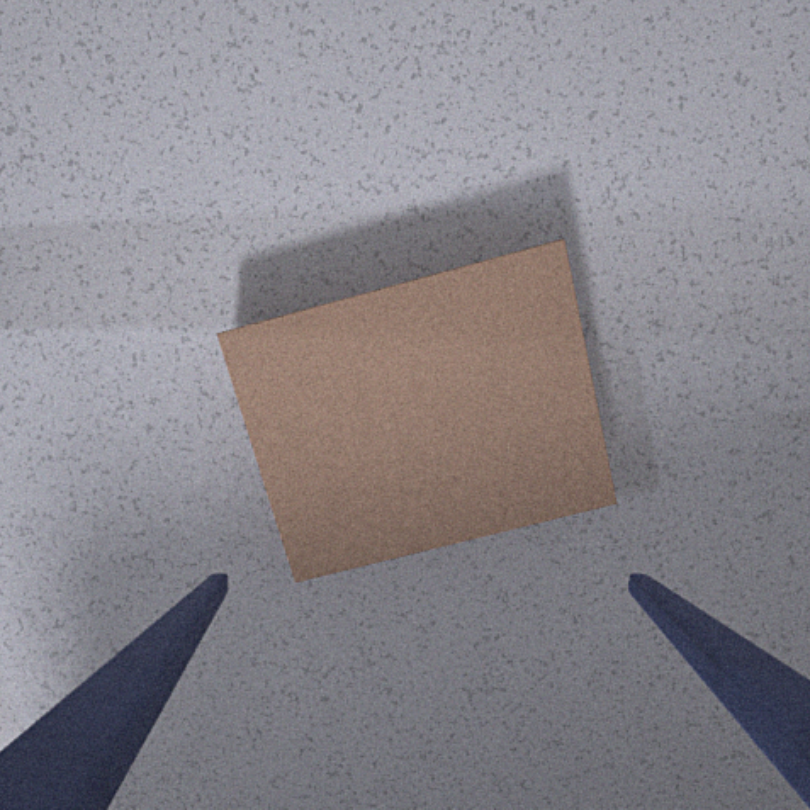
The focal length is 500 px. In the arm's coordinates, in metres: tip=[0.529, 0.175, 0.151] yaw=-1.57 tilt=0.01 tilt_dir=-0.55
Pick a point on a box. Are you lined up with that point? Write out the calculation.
Box: at (423, 411)
Spot straight below the gripper: (401, 426)
Offset right in the image ~ 0.014 m
Offset up in the image ~ 0.010 m
Image right, in the arm's axes = (cos(yaw), sin(yaw)) = (cos(-1.57), sin(-1.57)) = (0.001, -1.000)
Image up, in the arm's axes = (-sin(yaw), cos(yaw)) = (1.000, 0.001)
Move = offset right * image right + offset up * image up = 0.014 * (0.001, -1.000) + 0.010 * (1.000, 0.001) = (0.010, -0.014) m
Goal = tip + move = (0.529, 0.175) + (0.010, -0.014) = (0.539, 0.161) m
Length of the move = sqrt(0.010**2 + (-0.014)**2) = 0.017 m
Lined up (within 0.02 m)? 0.017 < 0.02, so yes
